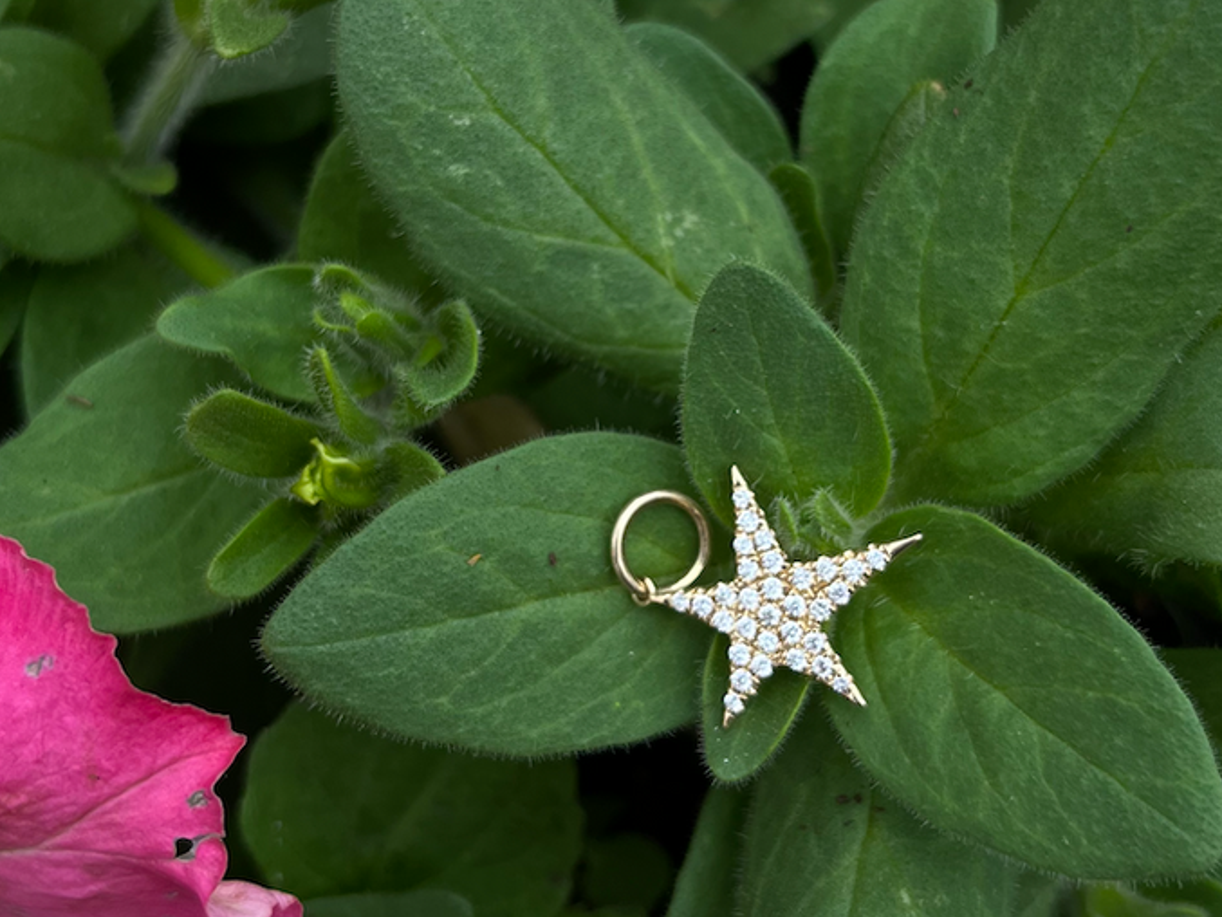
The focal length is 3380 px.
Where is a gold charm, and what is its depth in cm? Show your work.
Pixel: (760, 596)
Endpoints: (612, 527), (861, 692)
Apparent size = sqrt((861 - 612)^2 + (692 - 527)^2) = 299 px
Actual size ≈ 2.0 cm
Depth = focal length * actual size / apparent size = 3380 * 2.0 / 299 = 22.6 cm
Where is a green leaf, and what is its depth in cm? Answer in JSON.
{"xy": [1073, 212], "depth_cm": 22.2}
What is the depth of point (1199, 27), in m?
0.216
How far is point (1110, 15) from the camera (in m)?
0.218
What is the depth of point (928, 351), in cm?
22.9
